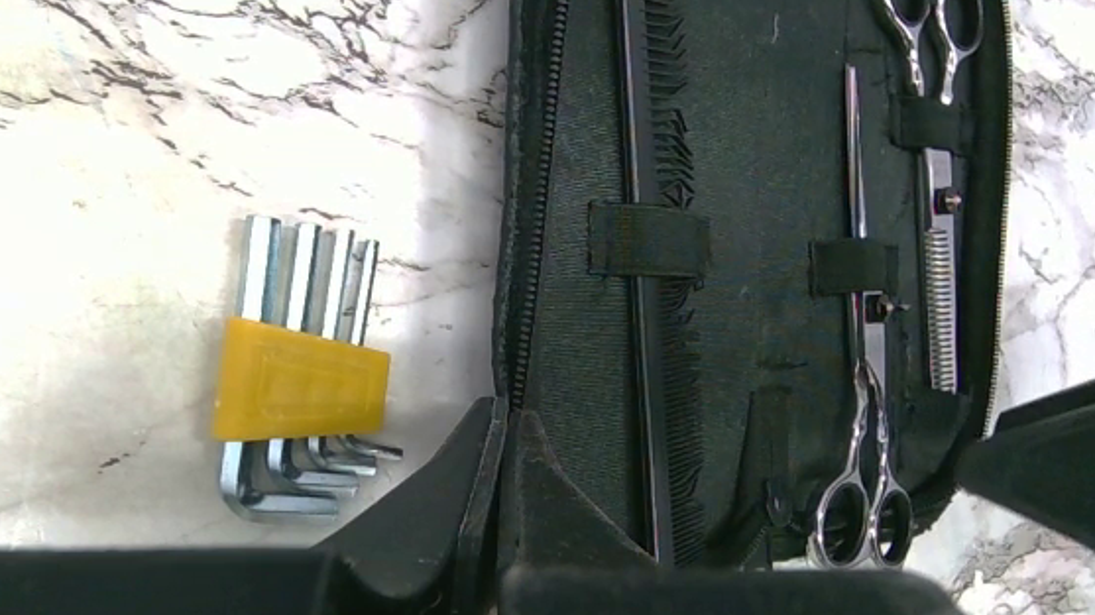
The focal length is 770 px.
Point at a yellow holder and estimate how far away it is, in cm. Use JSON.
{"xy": [289, 384], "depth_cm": 14.7}
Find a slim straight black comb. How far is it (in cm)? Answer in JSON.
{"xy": [657, 166], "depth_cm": 18.0}
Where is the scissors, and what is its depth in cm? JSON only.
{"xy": [858, 525], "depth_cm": 22.1}
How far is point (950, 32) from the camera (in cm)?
24.4
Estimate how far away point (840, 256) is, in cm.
22.0
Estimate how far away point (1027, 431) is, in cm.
18.9
